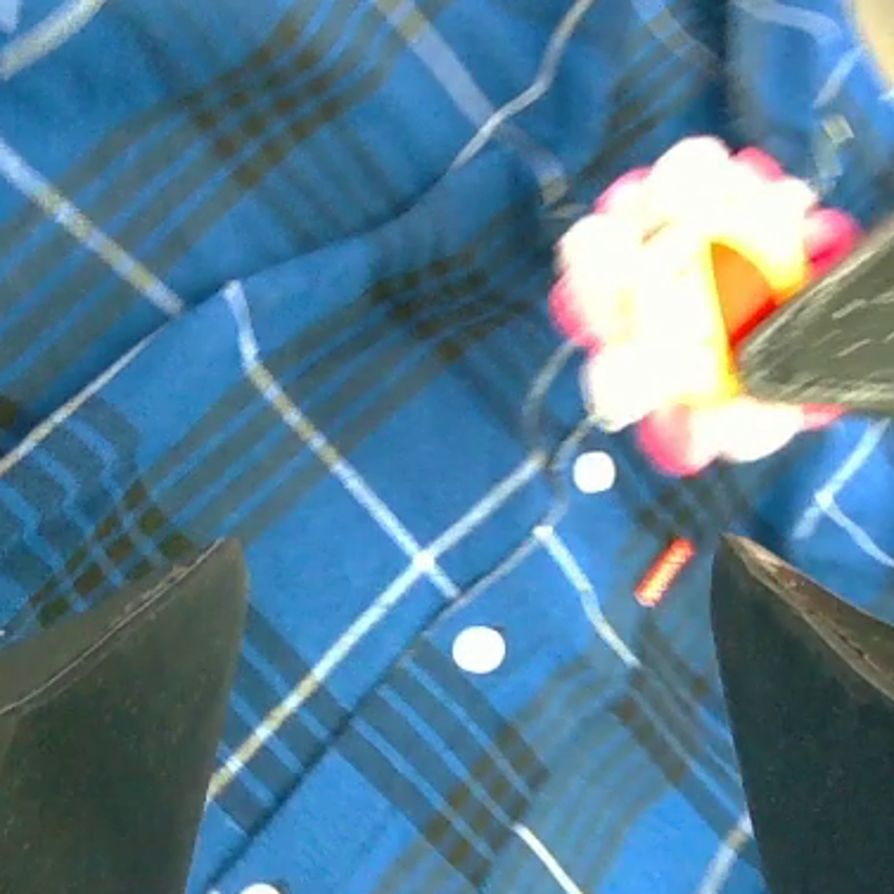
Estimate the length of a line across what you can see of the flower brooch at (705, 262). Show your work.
Actual span ≈ 7.1 cm
Opposite edges: (678, 472), (721, 143)
Span in the image = sqrt((721 - 678)^2 + (472 - 143)^2) = 332 px
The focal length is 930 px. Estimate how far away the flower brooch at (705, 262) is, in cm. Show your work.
Distance = focal length * actual span / span in the image = 930 * 7.1 / 332 = 19.9 cm
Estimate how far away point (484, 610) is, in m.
0.26
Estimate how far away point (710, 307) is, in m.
0.19
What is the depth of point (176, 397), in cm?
21.5
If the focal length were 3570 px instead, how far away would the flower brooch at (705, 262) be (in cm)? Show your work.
Distance = focal length * actual span / span in the image = 3570 * 7.1 / 332 = 76.3 cm
